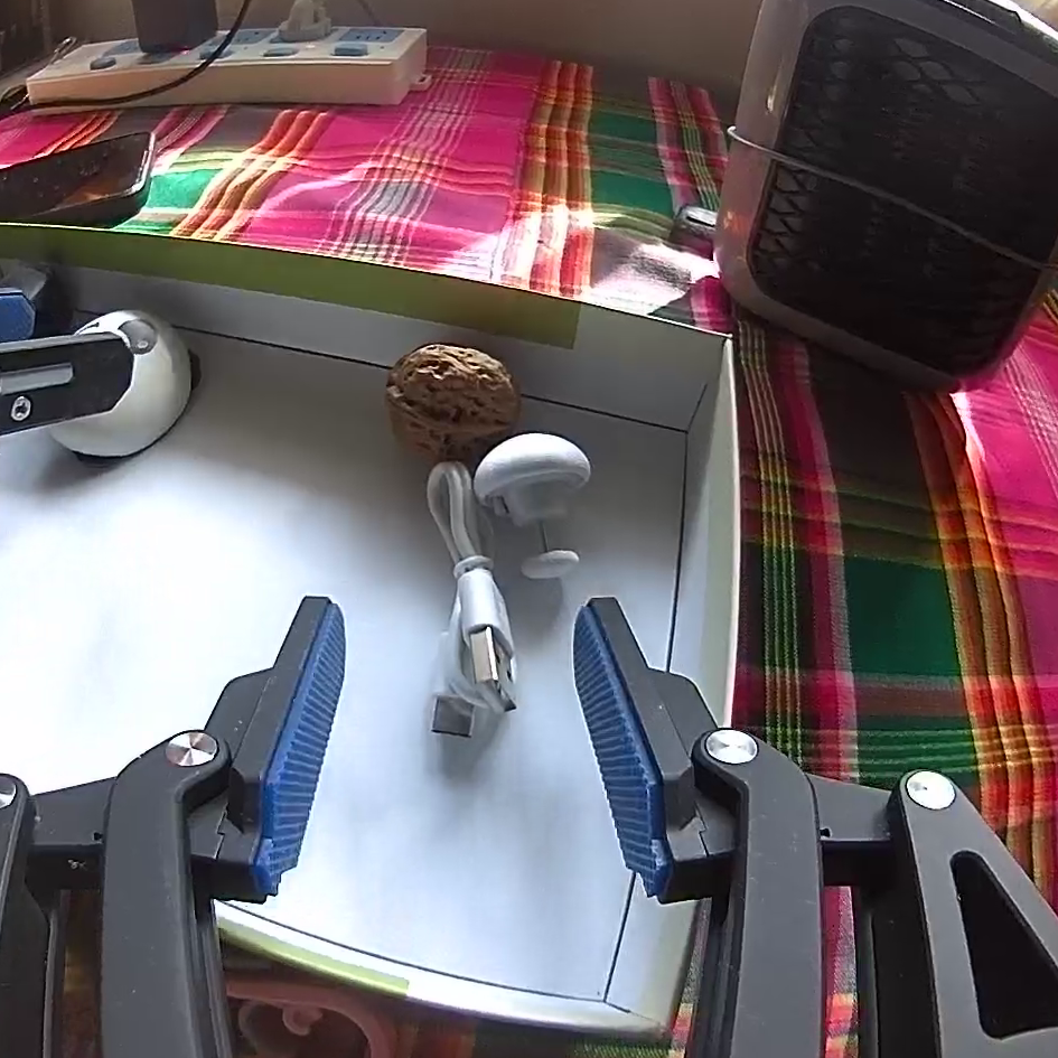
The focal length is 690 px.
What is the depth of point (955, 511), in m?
0.166
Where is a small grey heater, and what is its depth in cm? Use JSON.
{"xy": [907, 175], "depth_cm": 15.2}
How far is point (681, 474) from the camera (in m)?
0.170
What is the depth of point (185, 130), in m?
0.314
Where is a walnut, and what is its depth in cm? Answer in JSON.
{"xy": [453, 401], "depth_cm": 15.3}
